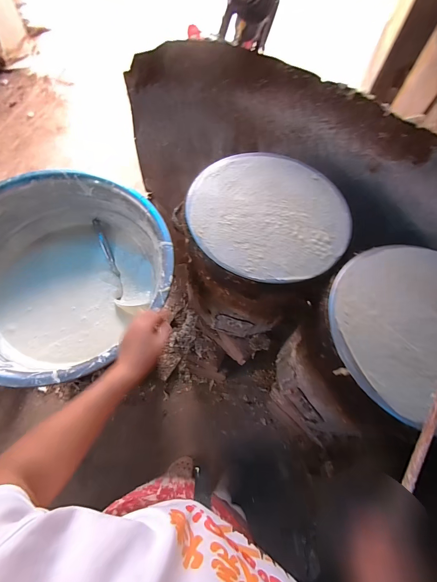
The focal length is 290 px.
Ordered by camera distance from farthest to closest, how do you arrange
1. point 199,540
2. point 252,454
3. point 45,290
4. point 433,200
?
point 252,454, point 45,290, point 433,200, point 199,540

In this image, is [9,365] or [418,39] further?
[418,39]

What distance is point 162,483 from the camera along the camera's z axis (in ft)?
2.142

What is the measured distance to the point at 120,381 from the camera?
0.435 metres

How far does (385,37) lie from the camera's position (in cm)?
184.2

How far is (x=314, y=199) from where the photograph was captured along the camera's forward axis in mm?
703

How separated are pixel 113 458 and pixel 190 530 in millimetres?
1178

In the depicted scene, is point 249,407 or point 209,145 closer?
point 209,145

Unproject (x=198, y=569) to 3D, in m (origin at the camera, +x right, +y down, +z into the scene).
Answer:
(-0.016, 0.221, 0.232)

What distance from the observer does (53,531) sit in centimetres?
19.5

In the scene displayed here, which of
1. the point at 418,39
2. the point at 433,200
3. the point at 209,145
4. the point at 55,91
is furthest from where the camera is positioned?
the point at 55,91

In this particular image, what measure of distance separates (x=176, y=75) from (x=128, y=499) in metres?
1.055

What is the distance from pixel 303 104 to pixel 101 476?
1.529 metres

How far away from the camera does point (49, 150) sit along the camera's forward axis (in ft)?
6.255

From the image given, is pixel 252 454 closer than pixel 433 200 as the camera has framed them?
No

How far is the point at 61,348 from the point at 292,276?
0.611m

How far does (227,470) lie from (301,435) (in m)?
0.347

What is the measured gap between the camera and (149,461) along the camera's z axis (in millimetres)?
1264

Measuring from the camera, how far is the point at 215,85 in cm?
85.7

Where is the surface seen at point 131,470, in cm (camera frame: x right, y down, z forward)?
(-37.4, 76.8, 124.8)

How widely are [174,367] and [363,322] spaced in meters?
0.956

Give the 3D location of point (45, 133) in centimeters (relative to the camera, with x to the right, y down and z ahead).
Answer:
(-116.9, -106.5, 197.7)

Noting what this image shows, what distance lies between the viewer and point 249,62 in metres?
0.780
